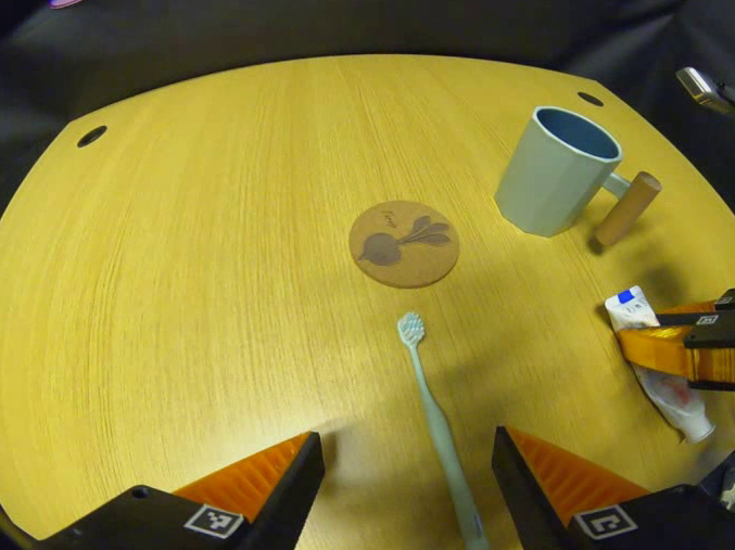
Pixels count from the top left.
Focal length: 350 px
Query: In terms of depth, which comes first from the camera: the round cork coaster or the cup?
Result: the cup
